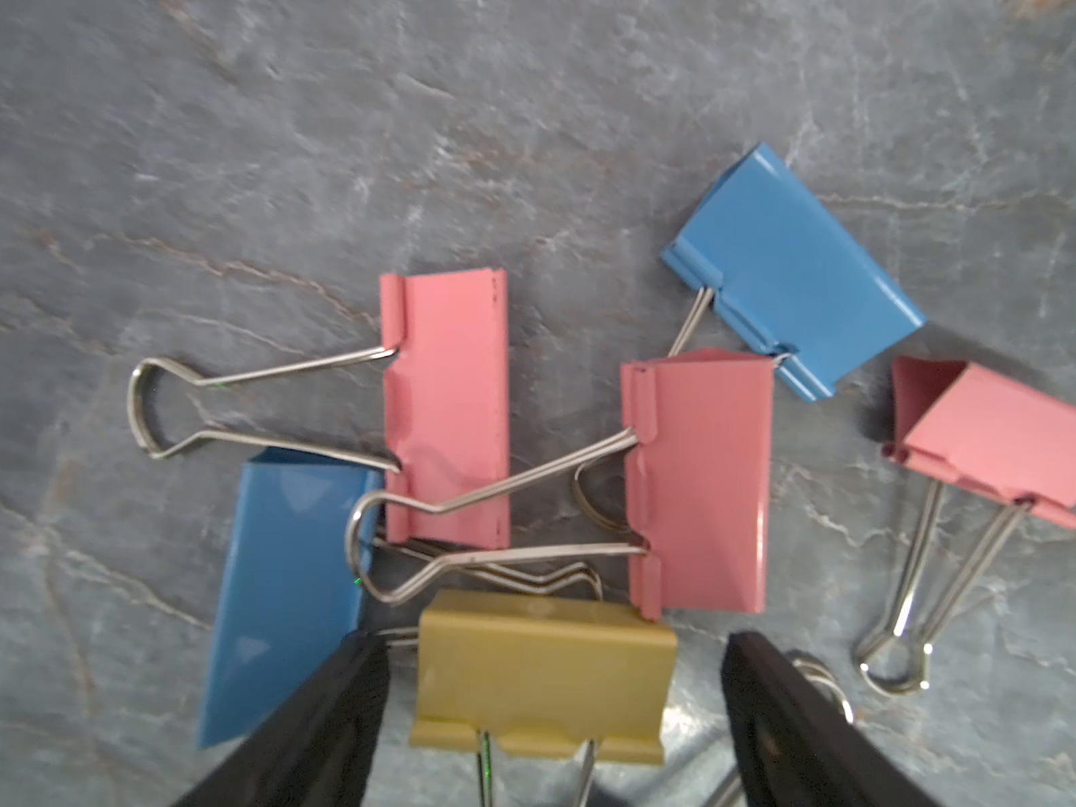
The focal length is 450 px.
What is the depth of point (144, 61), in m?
0.09
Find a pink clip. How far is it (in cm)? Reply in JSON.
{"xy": [989, 436], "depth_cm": 10.6}
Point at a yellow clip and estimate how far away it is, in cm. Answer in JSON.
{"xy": [548, 673], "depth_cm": 9.1}
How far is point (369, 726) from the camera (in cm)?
9.5
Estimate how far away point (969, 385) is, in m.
0.10
